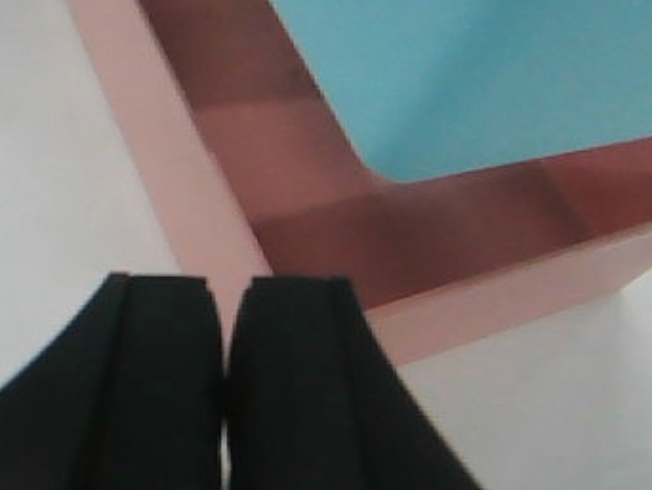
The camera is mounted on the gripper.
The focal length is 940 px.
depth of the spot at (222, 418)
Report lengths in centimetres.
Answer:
9.4 cm, roughly.
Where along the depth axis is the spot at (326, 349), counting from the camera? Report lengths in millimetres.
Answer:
99 mm, roughly.
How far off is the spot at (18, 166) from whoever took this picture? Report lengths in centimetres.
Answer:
Around 41.4 cm.
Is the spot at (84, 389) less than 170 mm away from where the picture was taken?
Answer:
Yep
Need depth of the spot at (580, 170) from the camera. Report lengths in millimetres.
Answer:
I'd say 476 mm.
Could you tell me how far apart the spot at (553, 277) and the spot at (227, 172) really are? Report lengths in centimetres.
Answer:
It's about 15.6 cm.
